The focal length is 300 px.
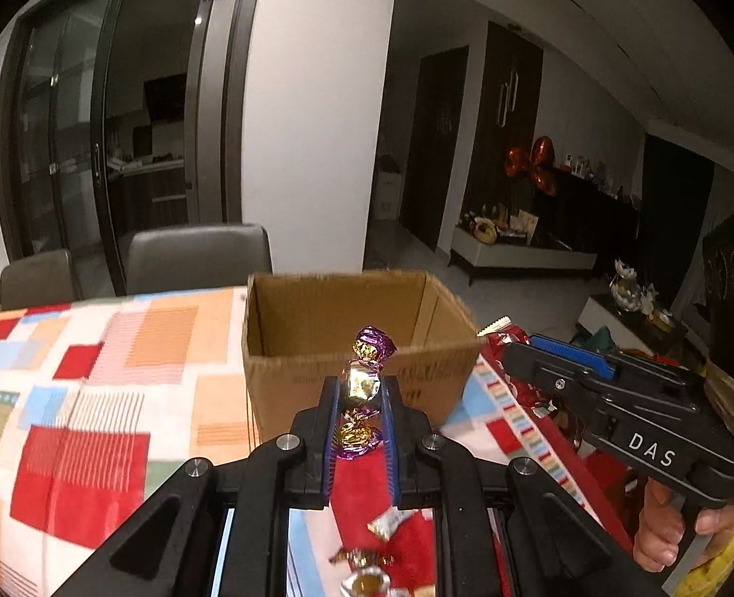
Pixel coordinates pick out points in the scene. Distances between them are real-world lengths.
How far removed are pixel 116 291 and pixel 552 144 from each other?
11.954 ft

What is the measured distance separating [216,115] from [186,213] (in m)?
2.175

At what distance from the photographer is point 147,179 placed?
2419 millimetres

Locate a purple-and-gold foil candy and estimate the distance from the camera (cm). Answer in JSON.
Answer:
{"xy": [364, 382], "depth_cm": 11.5}

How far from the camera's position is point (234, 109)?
3.179 feet

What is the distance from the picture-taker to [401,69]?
2836 mm

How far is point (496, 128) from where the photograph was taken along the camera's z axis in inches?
80.70

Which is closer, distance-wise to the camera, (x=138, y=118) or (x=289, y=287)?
(x=289, y=287)

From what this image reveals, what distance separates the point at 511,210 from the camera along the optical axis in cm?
245.5

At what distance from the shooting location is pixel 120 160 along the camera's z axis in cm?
229.4

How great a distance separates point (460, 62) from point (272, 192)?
227.2cm

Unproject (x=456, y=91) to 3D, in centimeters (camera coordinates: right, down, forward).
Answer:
(83.2, -190.6, 220.9)

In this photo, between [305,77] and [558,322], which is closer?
[305,77]

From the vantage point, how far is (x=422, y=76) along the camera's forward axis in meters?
2.667

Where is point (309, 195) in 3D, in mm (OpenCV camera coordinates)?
(-257, -460, 1281)

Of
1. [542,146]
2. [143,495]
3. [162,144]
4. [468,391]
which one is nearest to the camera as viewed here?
[143,495]

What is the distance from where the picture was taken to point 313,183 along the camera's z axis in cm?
125.7

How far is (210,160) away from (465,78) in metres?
2.243

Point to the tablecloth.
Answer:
(94, 392)
